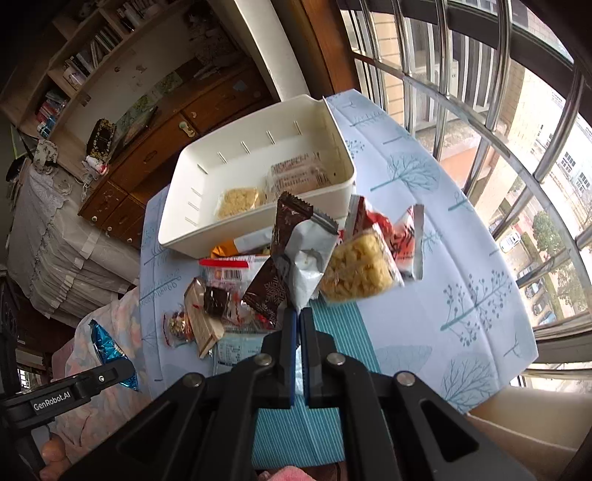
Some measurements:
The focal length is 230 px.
closest to cam between point (x=123, y=191) and point (x=136, y=217)? Answer: Of point (x=123, y=191) and point (x=136, y=217), the shallower in depth is point (x=123, y=191).
What is the distance between the camera and point (x=339, y=101) in centimetres? Answer: Seen from the camera, point (x=339, y=101) lies at a depth of 43.7 cm.
What's the depth of point (x=477, y=219) in this frame in centimetres? Answer: Judging by eye, point (x=477, y=219) is 25.0 cm from the camera.
So how far is point (x=431, y=175) from point (x=194, y=254) in centimetres? Answer: A string stretched from point (x=431, y=175) to point (x=194, y=254) would measure 41.6 cm.
More than 50 cm between the camera and point (x=431, y=175)? Answer: no
How far apart are point (x=249, y=327) and point (x=136, y=217) in real space, point to point in centimetres? Answer: Point (x=136, y=217) lies at a distance from point (x=249, y=327) of about 116.7 cm.
Depth to point (x=194, y=254), please. (Unit: centimetres) Answer: The camera's distance to point (x=194, y=254) comes out to 36.2 cm.
